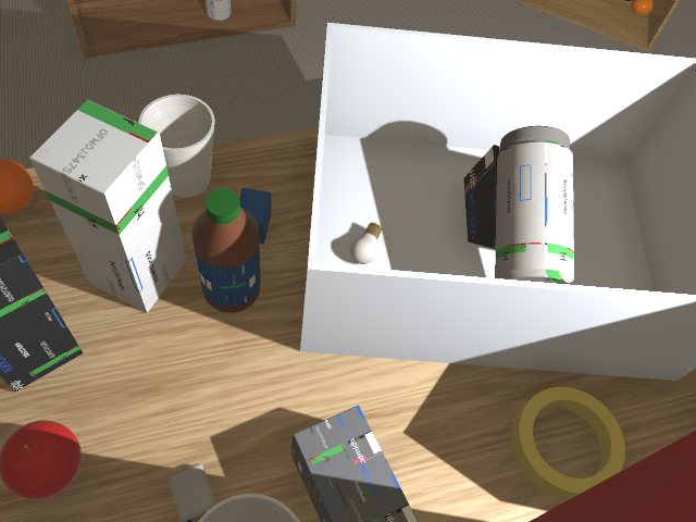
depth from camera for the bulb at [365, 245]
72.7 centimeters
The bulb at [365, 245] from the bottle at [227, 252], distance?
17.5 centimeters
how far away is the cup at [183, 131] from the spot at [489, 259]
38.1 centimeters
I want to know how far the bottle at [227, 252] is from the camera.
61.0 centimeters
